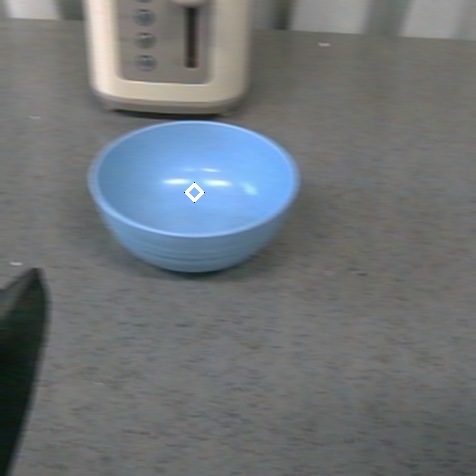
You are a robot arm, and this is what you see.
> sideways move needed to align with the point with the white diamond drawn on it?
left: 3.5 cm
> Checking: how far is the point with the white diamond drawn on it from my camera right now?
approx. 44.1 cm
